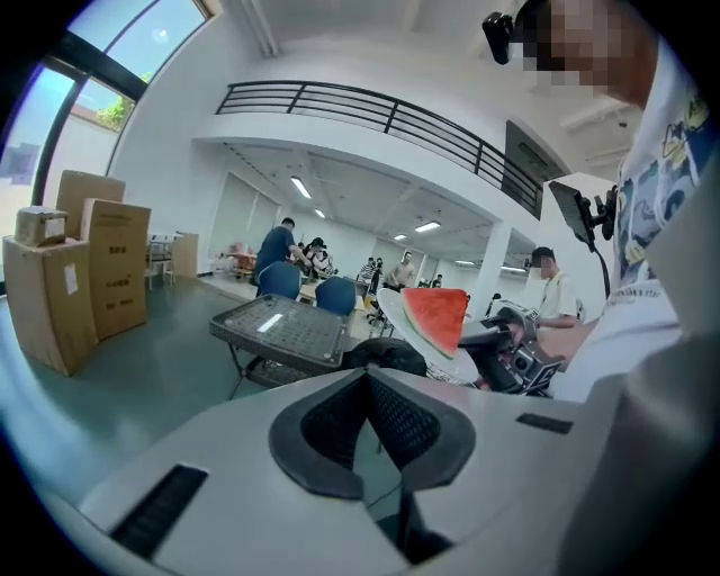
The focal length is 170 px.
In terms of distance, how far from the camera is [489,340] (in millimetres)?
207

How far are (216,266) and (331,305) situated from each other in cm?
376.8

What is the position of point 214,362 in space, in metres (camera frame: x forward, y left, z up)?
(1.072, 1.205, -0.625)

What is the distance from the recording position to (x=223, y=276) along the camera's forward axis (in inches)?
144.25

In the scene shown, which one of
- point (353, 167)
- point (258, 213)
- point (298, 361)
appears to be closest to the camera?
point (298, 361)

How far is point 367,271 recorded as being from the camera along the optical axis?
194.11 inches

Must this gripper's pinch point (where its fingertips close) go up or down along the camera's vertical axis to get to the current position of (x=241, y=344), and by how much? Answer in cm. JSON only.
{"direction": "down", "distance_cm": 19.1}

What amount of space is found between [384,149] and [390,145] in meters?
0.110

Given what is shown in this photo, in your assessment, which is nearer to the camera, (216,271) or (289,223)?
(289,223)

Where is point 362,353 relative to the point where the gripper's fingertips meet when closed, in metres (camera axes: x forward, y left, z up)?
(0.966, -0.003, -0.388)

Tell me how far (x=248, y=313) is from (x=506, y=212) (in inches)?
138.53

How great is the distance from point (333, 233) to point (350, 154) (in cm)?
364.3

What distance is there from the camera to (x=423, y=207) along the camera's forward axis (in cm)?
340.4

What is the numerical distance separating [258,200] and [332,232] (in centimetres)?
263.0

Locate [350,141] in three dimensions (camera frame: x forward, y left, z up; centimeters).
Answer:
(185.3, 14.2, 194.0)

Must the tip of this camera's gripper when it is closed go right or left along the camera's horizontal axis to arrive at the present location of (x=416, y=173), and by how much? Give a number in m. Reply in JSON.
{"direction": "right", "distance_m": 0.742}

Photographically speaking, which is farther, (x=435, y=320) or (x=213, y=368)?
(x=213, y=368)

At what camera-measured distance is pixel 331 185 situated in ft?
12.063

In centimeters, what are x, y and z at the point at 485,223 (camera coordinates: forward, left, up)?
(290.1, -253.0, 129.8)

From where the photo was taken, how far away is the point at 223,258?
366.2cm

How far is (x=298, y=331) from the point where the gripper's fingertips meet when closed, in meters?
0.835

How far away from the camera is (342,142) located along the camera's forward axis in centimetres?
185.3

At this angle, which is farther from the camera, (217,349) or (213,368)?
(217,349)

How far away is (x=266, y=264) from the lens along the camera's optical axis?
7.159 ft

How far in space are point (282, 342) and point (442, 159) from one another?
2824 mm

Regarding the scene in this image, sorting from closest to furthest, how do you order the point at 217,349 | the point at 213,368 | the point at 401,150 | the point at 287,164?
the point at 213,368 → the point at 217,349 → the point at 401,150 → the point at 287,164

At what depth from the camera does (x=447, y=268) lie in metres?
5.162
